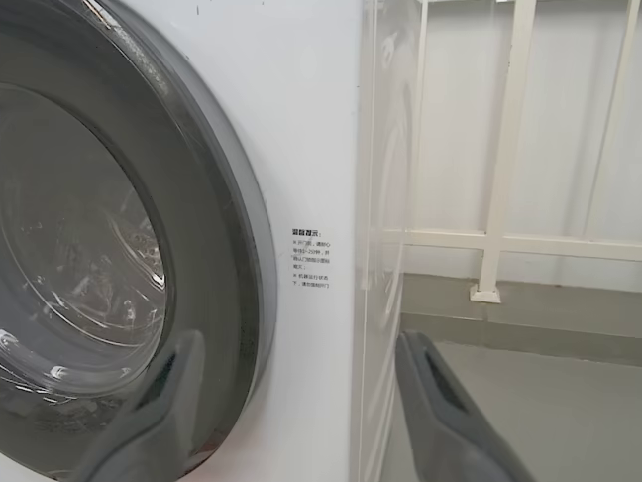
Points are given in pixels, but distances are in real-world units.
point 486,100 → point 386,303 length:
28.3in.
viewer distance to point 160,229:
13.6in.
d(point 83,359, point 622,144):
43.3in.
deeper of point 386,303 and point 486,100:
Point 486,100.
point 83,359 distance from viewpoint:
19.2in.
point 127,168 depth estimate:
13.4in.
